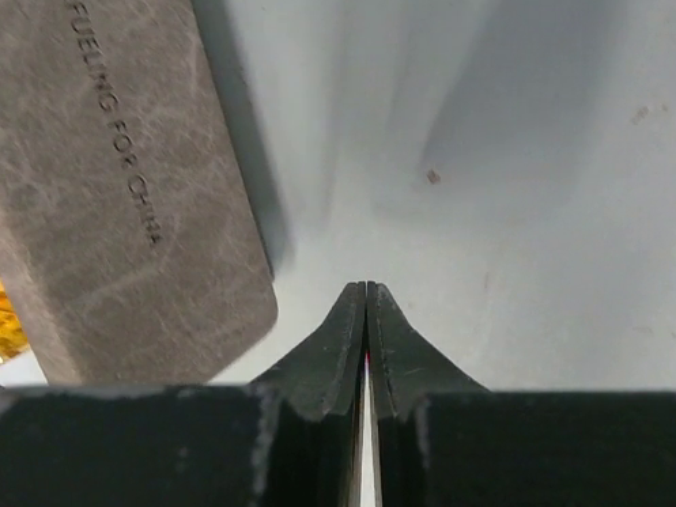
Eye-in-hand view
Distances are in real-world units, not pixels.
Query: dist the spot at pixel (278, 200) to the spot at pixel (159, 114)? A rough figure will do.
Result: 2 in
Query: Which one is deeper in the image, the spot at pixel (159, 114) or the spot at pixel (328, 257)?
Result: The spot at pixel (328, 257)
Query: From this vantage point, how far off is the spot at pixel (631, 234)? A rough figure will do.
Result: 6 in
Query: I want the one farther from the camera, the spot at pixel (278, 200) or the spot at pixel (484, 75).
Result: The spot at pixel (278, 200)
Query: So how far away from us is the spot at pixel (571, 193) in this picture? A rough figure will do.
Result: 6 in
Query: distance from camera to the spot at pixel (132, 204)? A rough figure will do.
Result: 6 in
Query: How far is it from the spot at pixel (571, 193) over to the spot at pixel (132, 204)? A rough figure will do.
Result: 5 in
